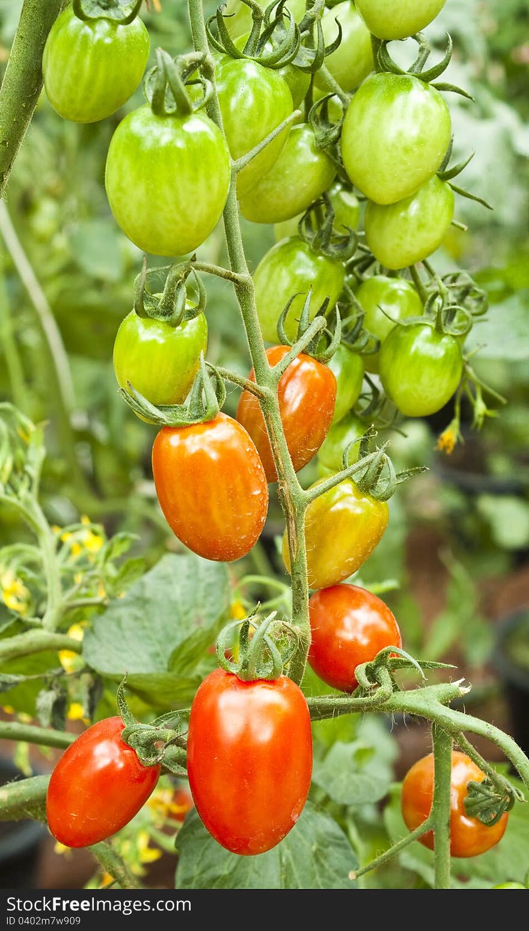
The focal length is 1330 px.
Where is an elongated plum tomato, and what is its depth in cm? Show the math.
Location: (249, 759)
Edges: (247, 683), (250, 854)
Span in the image = √((250 − 247)² + (854 − 683)²) = 171 px
Actual span ≈ 4.4 cm
Distance = focal length × actual span / span in the image = 1330 × 4.4 / 171 = 34.2 cm
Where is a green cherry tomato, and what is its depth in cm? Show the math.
Location: (167, 179)
Edges: (167, 115), (169, 255)
Span in the image = √((169 − 167)² + (255 − 115)²) = 140 px
Actual span ≈ 3.4 cm
Distance = focal length × actual span / span in the image = 1330 × 3.4 / 140 = 32.3 cm
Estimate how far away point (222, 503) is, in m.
0.35
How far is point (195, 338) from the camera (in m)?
0.35
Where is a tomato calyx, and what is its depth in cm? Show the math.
Location: (183, 412)
Edges: (134, 412), (225, 391)
Span in the image = √((225 − 134)² + (412 − 391)²) = 93 px
Actual span ≈ 2.4 cm
Distance = focal length × actual span / span in the image = 1330 × 2.4 / 93 = 34.3 cm
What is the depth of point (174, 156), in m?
0.32
